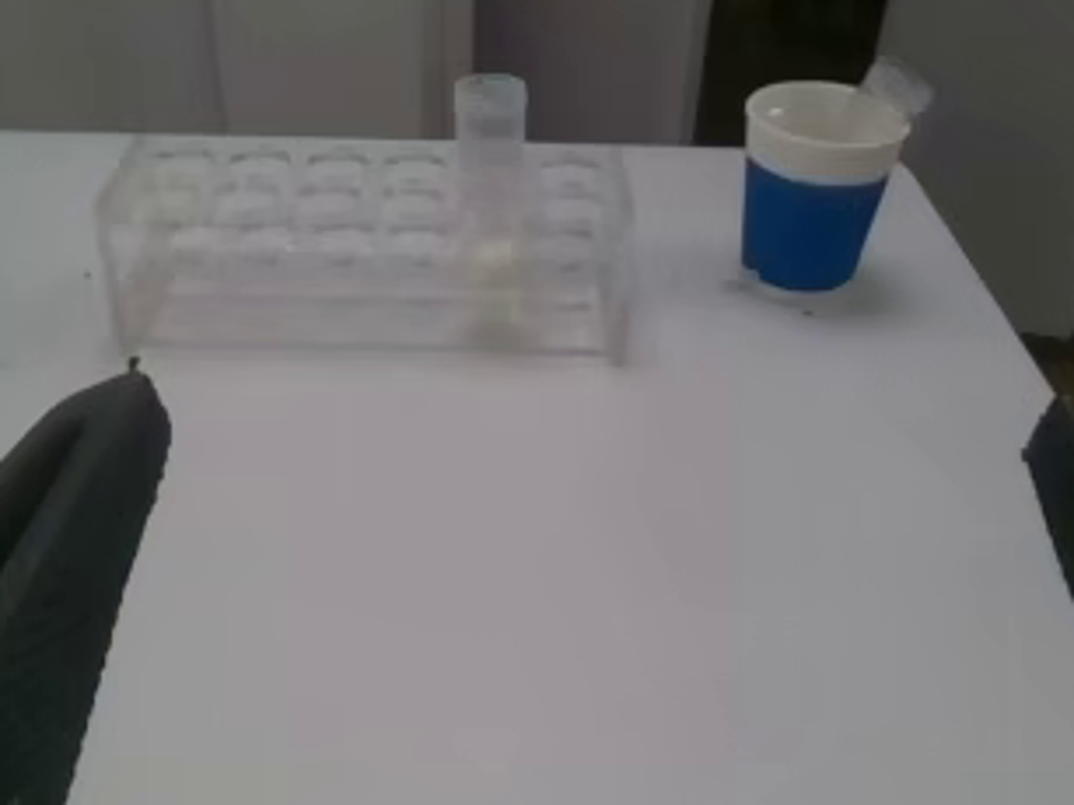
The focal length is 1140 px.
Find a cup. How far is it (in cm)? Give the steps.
Position in the image: (827, 131)
Edge pixels: (821, 289), (828, 83)
Size in the image = √((828 − 821)² + (289 − 83)²) = 206 px
Physical size ≈ 10.3 cm
Distance from the camera = focal length × physical size / size in the image = 1140 × 10.3 / 206 = 57.0 cm
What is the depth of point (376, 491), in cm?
45.9
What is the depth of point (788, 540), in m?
0.442
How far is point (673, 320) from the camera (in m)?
0.562
